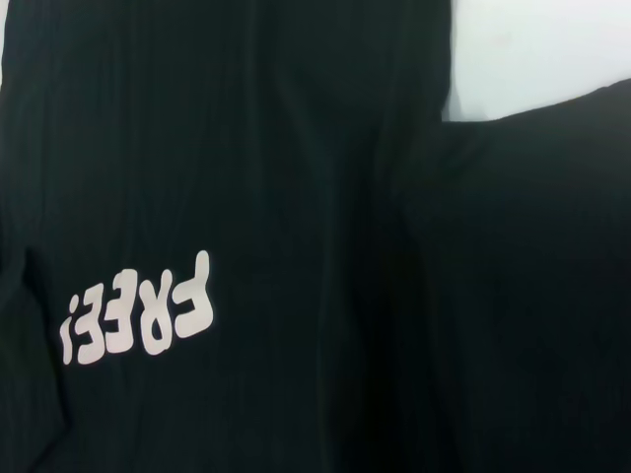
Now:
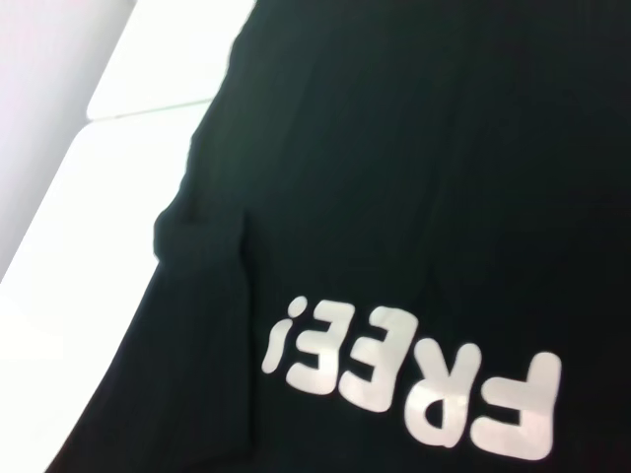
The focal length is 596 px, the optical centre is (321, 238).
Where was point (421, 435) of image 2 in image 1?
[153, 349]
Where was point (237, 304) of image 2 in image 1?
[36, 324]
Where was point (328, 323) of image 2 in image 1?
[91, 304]
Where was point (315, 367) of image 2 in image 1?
[91, 341]
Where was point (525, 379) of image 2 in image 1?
[194, 276]
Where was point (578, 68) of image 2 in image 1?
[178, 40]
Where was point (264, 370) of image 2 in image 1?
[65, 362]
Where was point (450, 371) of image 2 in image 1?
[157, 295]
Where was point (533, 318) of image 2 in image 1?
[190, 231]
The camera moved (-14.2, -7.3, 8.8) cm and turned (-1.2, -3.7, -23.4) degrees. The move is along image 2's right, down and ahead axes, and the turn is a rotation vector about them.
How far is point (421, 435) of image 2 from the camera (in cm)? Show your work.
Same point in image 1: (153, 349)
Lens distortion: small
Without the rotation = (153, 349) rotated by (1.2, 3.7, 23.4) degrees = (166, 268)
Parallax in x = 166 − 421 = -255 px
Pixels from centre = 166 − 321 = -155 px
Depth = (focal length × move right − pixels from centre × move ahead) ÷ parallax = (596 × (-14.2) − (-155) × 8.8) ÷ (-255) = (-8463.2 − (-1364)) ÷ (-255) = -7099.2 ÷ (-255) = 27.8 cm
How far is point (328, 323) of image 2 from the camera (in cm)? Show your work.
Same point in image 1: (91, 304)
Lens distortion: small
Without the rotation = (91, 304) rotated by (1.2, 3.7, 23.4) degrees = (129, 204)
Parallax in x = 129 − 328 = -199 px
Pixels from centre = 129 − 321 = -192 px
Depth = (focal length × move right − pixels from centre × move ahead) ÷ parallax = (596 × (-14.2) − (-192) × 8.8) ÷ (-199) = (-8463.2 − (-1689.6)) ÷ (-199) = -6773.6 ÷ (-199) = 34.0 cm
